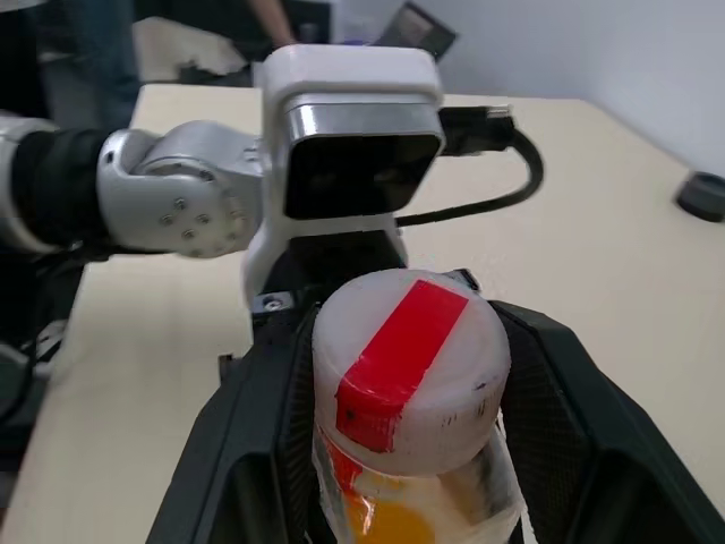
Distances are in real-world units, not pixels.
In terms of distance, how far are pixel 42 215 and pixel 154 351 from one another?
116 millimetres

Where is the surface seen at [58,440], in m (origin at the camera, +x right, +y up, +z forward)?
(-0.160, -0.091, 0.244)

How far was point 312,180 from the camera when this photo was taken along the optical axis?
125 mm

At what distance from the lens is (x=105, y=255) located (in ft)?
0.775

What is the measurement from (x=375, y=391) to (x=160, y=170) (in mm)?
171

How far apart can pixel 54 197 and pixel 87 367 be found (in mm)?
122

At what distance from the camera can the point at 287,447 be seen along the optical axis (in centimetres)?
6.3

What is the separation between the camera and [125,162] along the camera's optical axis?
0.205 meters

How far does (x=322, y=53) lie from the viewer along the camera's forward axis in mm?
113

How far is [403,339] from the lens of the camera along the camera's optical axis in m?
0.081

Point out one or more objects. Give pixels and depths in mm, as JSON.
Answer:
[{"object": "red-and-white cap", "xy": [408, 368], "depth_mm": 77}]

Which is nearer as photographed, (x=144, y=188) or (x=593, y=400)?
(x=593, y=400)

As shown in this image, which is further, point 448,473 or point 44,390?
point 44,390

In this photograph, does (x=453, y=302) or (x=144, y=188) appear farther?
(x=144, y=188)

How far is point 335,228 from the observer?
0.501 feet

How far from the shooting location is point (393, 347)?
8.0 cm

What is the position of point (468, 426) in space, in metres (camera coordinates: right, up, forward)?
(0.020, -0.026, 0.077)

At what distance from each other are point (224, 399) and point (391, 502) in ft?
0.134
